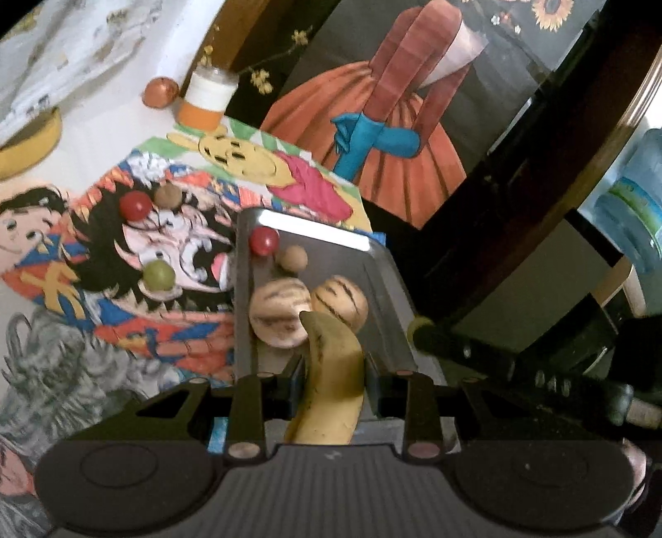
<question>Suppose the image is mirrored top-to-bottom; is the banana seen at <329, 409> then positioned lower in it than the orange skirt?</question>
<answer>No.</answer>
<question>Reading the photo right to left like a line of Arabic text, do you come to the cartoon-print table cover seen at <83, 273> after or before the photo's centre?</question>
<answer>After.</answer>
<question>With view-space z negative in front of the camera, would the orange skirt or the red cherry tomato seen at <263, 241> have a z of greater magnitude? Answer the orange skirt or the red cherry tomato seen at <263, 241>.</question>
<answer>The orange skirt.</answer>
<question>If a person looks straight into the lens, is the red cherry tomato seen at <263, 241> on their right side relative to the orange skirt?</question>
<answer>Yes.</answer>
<question>Measuring in pixels up from the bottom edge of the photo, is the orange skirt at a greater height than the banana?</question>
<answer>Yes.</answer>
<question>If a tape measure were stretched from the orange skirt to the red cherry tomato seen at <263, 241>, which way would it unroll in the image, left or right?</question>
<answer>Left.</answer>
